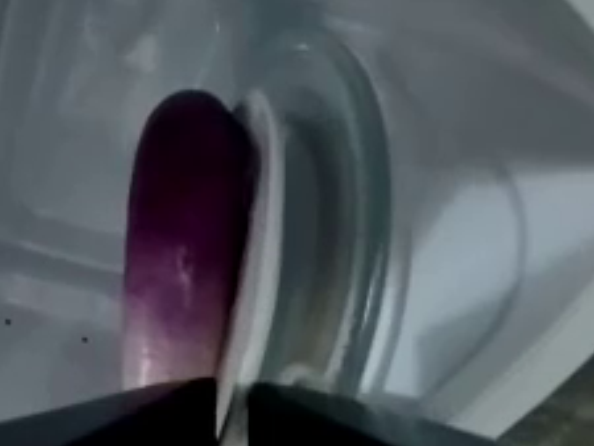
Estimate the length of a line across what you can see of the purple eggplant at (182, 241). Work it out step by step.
Actual span: about 3.8 cm
Opposite edges: (126, 234), (244, 249)
Span in pixels = sqrt((244 - 126)^2 + (249 - 234)^2) = 119 px
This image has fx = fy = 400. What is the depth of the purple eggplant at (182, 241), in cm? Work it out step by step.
Distance from the camera = focal length * actual span / span in pixels = 400 * 3.8 / 119 = 12.8 cm
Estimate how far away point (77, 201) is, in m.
0.312
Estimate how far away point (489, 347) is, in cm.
7.4
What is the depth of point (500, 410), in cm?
7.6
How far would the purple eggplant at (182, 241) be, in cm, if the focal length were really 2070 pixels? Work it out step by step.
Distance from the camera = focal length * actual span / span in pixels = 2070 * 3.8 / 119 = 66.1 cm
